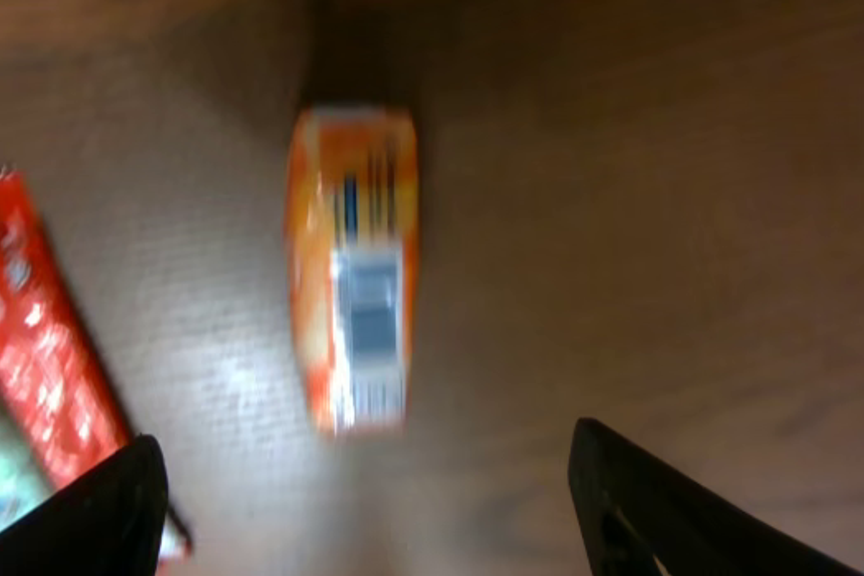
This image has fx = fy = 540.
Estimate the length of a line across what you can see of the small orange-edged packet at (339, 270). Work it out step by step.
True size ≈ 2.9 cm
Opposite edges: (289, 270), (416, 270)
Size in the image = 416 - 289 = 127 px
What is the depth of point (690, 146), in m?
0.168
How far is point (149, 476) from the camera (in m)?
0.090
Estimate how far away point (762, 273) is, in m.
0.186
